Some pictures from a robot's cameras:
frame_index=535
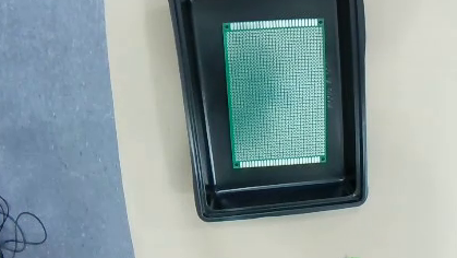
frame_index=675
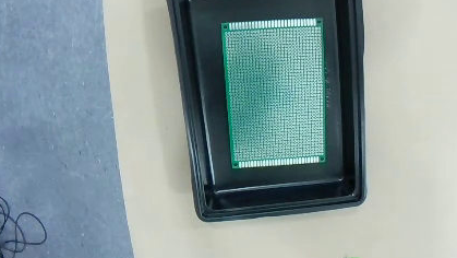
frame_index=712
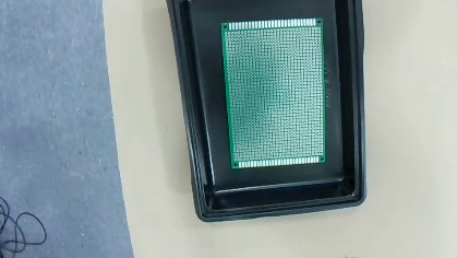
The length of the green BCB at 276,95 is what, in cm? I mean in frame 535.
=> 11.9
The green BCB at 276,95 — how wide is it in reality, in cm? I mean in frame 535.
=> 8.0
